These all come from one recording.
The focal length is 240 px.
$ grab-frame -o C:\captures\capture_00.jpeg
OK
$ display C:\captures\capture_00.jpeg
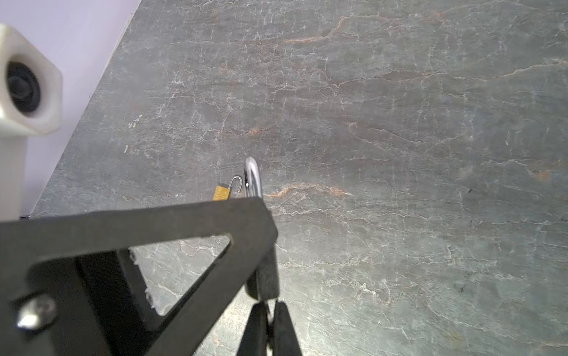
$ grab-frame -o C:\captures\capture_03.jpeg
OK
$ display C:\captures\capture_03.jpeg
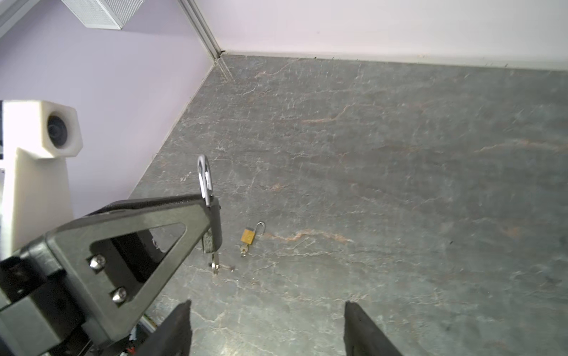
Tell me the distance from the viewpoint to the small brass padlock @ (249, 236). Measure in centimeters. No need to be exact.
48 cm.
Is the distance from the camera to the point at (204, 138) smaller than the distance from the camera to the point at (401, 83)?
No.
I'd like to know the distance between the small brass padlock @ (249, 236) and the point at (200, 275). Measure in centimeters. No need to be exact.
13 cm.
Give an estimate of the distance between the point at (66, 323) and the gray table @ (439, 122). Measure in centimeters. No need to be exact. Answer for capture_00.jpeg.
41 cm.
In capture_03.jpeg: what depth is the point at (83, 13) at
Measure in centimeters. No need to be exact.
47 cm.
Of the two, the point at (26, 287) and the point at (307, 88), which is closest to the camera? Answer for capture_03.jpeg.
The point at (26, 287).
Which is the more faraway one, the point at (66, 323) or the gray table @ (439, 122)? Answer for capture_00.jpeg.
The gray table @ (439, 122).
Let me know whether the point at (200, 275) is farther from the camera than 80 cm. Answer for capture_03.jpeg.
No.
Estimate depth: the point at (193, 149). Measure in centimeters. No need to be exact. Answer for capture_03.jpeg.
66 cm.
